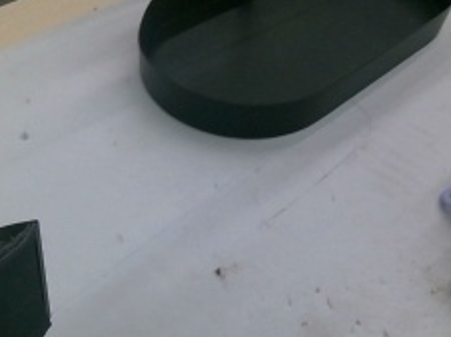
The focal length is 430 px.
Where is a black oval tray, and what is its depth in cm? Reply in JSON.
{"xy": [264, 48], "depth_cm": 34.0}
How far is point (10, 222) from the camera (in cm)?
24.0
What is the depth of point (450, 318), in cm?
22.1
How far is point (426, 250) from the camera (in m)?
0.244
